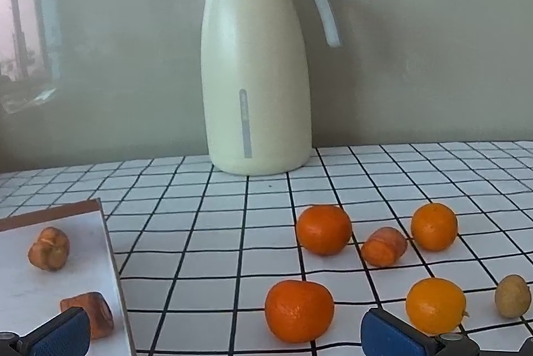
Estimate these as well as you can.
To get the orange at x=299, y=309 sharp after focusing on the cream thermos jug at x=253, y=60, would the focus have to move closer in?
yes
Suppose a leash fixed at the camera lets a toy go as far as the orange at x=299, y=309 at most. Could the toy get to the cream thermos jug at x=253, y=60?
no
